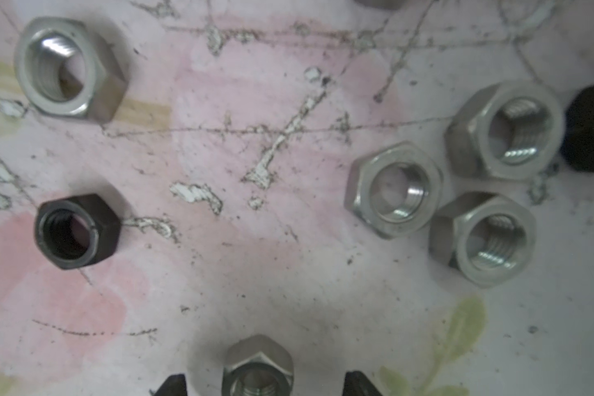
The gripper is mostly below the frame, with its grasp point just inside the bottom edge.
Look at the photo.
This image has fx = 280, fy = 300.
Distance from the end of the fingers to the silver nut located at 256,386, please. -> 0.6 centimeters
